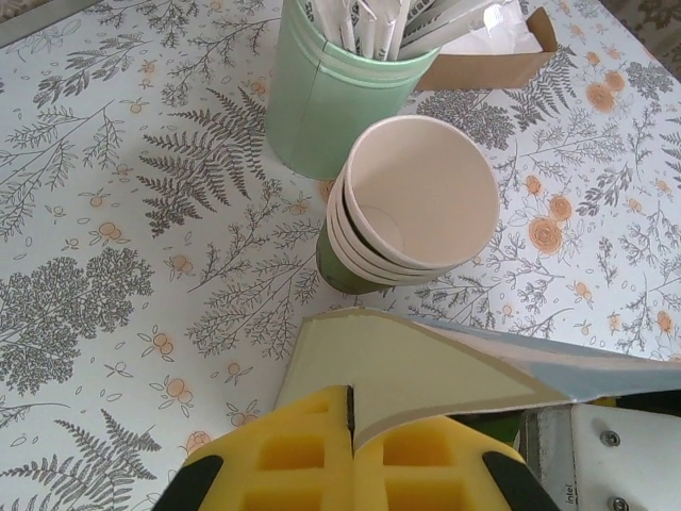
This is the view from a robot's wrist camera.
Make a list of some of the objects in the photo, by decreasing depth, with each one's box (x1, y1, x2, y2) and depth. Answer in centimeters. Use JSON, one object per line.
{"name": "brown cardboard box", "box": [416, 7, 558, 90], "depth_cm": 41.2}
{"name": "paper cup", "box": [343, 115, 499, 270], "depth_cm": 28.2}
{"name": "paper cup", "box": [327, 182, 443, 285], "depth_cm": 23.1}
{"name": "white paper-wrapped stick", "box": [398, 0, 494, 60], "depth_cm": 22.6}
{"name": "white paper-wrapped stick", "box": [339, 0, 356, 53], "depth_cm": 21.4}
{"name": "white paper-wrapped stick", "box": [387, 0, 410, 61], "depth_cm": 19.5}
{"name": "white paper-wrapped stick", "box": [356, 0, 377, 59], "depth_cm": 19.5}

